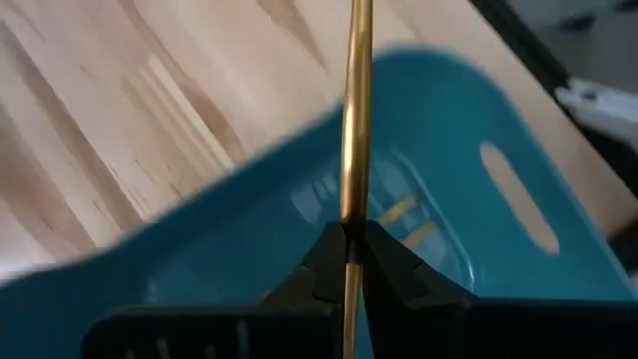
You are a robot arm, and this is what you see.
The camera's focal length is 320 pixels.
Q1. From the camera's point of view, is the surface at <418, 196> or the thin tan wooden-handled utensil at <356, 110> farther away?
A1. surface at <418, 196>

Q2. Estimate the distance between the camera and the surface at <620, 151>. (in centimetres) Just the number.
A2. 24.4

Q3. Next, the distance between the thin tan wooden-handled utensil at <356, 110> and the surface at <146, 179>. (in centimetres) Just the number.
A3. 23.0

